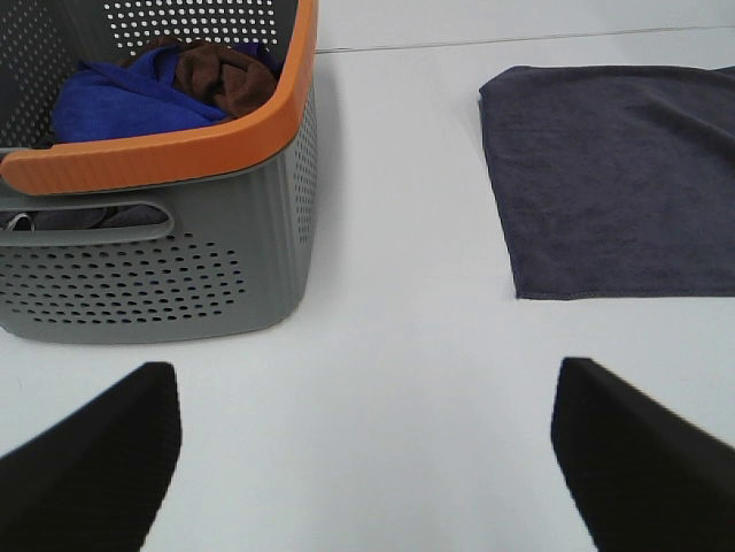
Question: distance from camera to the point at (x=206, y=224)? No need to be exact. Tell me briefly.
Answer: 0.33 m from the camera.

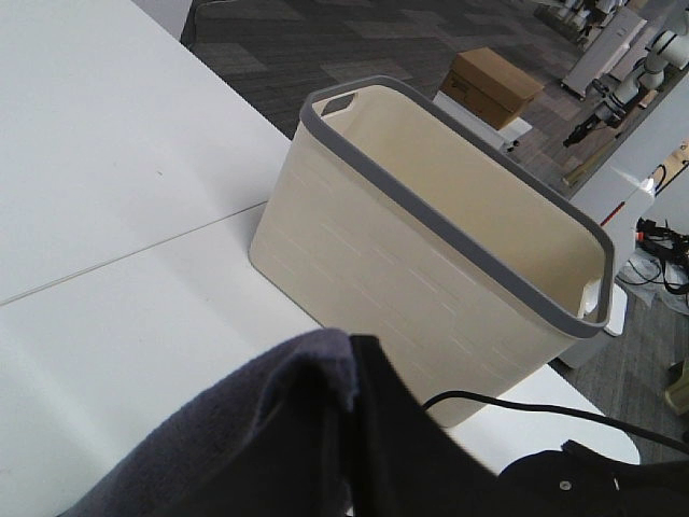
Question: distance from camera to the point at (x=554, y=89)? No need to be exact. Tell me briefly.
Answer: 5.41 m from the camera.

